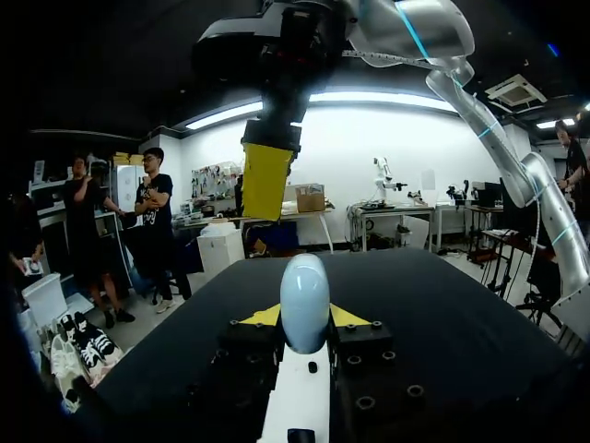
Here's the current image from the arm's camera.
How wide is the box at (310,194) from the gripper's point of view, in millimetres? 333 mm
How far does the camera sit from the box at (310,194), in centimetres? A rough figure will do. 239 cm
